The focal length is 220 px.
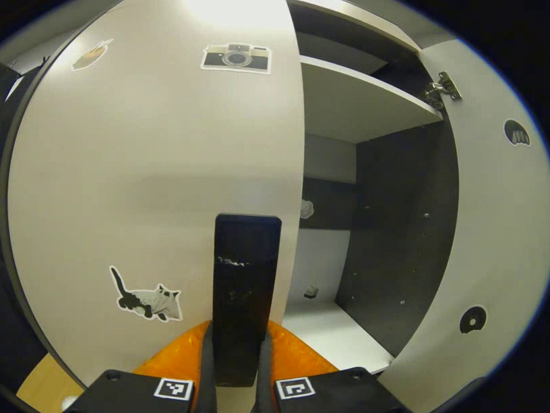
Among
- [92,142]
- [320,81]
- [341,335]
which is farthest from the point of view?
[341,335]

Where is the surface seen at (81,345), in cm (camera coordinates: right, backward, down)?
(-18.2, -10.0, 15.6)

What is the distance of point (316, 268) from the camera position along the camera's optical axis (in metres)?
0.490

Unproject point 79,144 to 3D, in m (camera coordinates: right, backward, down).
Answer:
(-0.135, -0.101, -0.056)

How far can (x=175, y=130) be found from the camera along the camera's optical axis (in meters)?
0.120

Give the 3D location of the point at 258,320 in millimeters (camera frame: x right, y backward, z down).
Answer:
(-6, -101, 69)

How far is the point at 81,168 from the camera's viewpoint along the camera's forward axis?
0.103 meters

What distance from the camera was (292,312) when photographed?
1.449 feet

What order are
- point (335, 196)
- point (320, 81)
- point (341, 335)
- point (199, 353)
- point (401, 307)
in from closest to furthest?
1. point (199, 353)
2. point (320, 81)
3. point (401, 307)
4. point (341, 335)
5. point (335, 196)

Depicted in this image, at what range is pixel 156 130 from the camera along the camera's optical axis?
11.6 cm

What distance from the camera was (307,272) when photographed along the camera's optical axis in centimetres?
48.7

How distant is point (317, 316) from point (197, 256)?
0.413 meters

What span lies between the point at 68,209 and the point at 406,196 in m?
0.437

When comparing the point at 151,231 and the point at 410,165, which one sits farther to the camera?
the point at 410,165

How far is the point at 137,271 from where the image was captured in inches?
4.60

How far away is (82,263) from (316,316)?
466 mm

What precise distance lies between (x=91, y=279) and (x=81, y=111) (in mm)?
150

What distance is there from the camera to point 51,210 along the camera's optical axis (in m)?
0.096

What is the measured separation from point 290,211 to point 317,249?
0.369 meters

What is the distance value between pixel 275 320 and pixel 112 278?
0.415 feet

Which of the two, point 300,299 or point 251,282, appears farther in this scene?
point 300,299

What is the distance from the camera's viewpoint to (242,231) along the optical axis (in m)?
0.097

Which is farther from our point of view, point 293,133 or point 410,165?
point 410,165
